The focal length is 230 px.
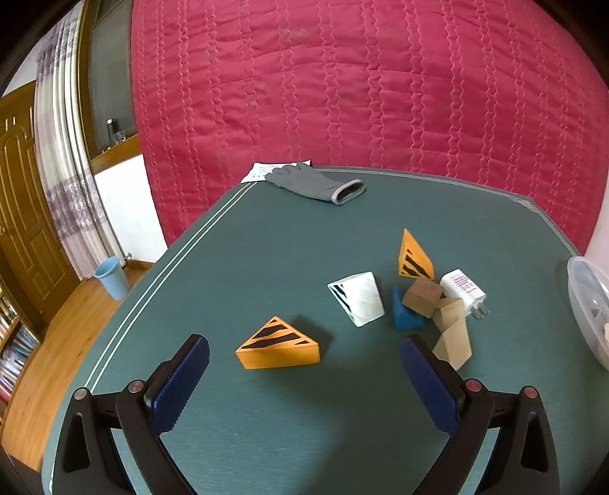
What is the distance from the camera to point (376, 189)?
41.1 centimetres

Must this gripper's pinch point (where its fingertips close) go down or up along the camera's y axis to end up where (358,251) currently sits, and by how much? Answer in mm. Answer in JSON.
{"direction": "up", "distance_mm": 54}

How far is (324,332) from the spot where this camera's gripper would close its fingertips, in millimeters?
65

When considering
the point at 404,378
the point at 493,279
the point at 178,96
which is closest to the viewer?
the point at 404,378

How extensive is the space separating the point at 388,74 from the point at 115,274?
1734mm

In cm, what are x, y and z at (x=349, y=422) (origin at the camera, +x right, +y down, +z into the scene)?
(2.9, 10.4, 13.2)

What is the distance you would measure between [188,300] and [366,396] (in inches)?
7.75

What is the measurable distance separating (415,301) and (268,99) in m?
0.55

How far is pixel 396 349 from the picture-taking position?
0.17 metres

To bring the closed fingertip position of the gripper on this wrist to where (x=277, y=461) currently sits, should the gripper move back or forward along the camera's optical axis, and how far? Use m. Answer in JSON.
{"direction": "back", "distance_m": 0.018}

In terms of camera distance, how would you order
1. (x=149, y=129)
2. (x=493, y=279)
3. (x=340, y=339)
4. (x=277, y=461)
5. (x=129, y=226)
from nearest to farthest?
(x=277, y=461) → (x=340, y=339) → (x=493, y=279) → (x=149, y=129) → (x=129, y=226)

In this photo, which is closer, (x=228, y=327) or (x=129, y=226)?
(x=228, y=327)

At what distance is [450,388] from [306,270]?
20.1 cm

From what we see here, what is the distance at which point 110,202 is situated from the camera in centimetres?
119.2

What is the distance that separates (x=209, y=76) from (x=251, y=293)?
23.52 inches

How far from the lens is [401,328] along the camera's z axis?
18.3 cm

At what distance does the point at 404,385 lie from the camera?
0.482 ft

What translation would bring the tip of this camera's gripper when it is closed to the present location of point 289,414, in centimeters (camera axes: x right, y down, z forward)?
(-1.1, 6.6, 0.9)

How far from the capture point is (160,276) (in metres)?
0.26

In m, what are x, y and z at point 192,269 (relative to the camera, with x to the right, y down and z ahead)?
(-0.141, 0.003, 0.267)

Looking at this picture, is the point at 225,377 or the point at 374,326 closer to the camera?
the point at 225,377

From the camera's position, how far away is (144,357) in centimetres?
17.2

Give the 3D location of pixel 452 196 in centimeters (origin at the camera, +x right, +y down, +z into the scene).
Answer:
(28.9, -14.0, 38.4)

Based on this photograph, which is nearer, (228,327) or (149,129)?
(228,327)

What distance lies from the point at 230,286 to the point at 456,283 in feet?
0.75

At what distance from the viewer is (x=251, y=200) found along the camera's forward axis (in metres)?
0.41

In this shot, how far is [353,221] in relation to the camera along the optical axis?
0.32 m
